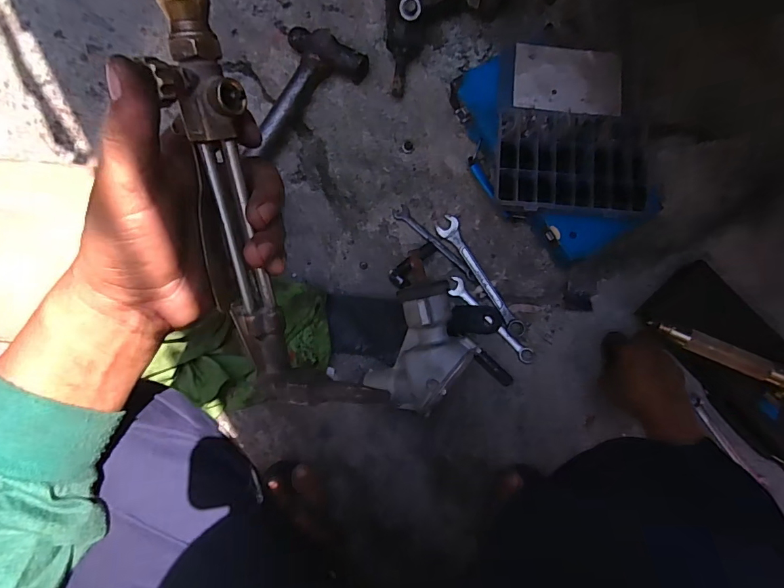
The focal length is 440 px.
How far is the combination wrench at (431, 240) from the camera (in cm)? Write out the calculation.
Opposite edges: (396, 209), (475, 278)
Physical size parallel to the image plane ~ 15.6 cm
Apparent size = sqrt((475 - 396)**2 + (278 - 209)**2) = 105 px
Distance from the camera = focal length * physical size / apparent size = 440 * 15.6 / 105 = 65.4 cm
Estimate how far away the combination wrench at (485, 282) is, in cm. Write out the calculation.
Opposite edges: (444, 216), (523, 334)
Physical size parallel to the image plane ~ 20.8 cm
Apparent size = sqrt((523 - 444)**2 + (334 - 216)**2) = 142 px
Distance from the camera = focal length * physical size / apparent size = 440 * 20.8 / 142 = 64.5 cm
